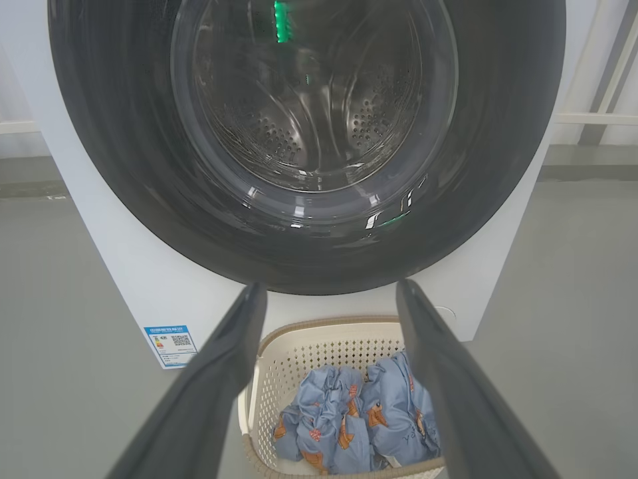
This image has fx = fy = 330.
real distance the surface at <211, 316> to the surface at <148, 197> (centimeters): 22.2
the surface at <397, 223> depth from viewpoint (centimeters): 41.4
deeper of the surface at <204, 147> and the surface at <211, 316>: surface at <211, 316>
depth reading for the surface at <22, 265> (centimeters): 89.2
further back: the surface at <631, 431> or the surface at <500, 312>: surface at <500, 312>
depth to the surface at <148, 197> (centimeters): 37.9
the surface at <22, 265> to the surface at <631, 431> dist (centimeters): 137.7
est. distance the surface at <204, 147> to the surface at <500, 312> (centimeters): 67.7
